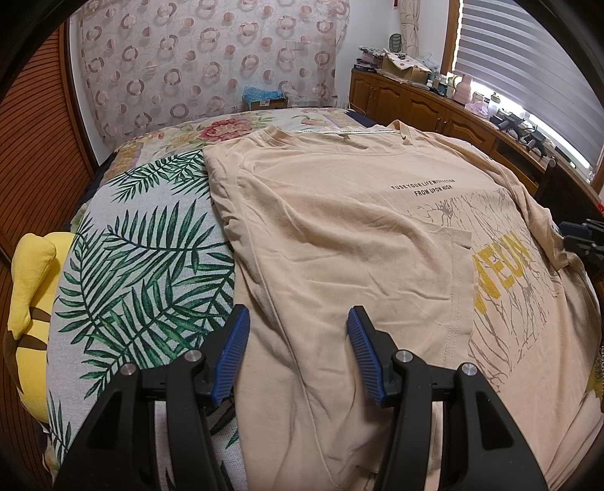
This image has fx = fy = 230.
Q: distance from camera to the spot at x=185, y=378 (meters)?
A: 0.061
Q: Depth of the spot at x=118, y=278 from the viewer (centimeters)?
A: 13.5
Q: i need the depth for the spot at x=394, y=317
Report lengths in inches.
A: 4.9
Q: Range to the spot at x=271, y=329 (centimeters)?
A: 11.4
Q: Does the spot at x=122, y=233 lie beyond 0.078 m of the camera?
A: yes
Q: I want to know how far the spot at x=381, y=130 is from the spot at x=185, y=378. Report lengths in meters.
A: 0.383
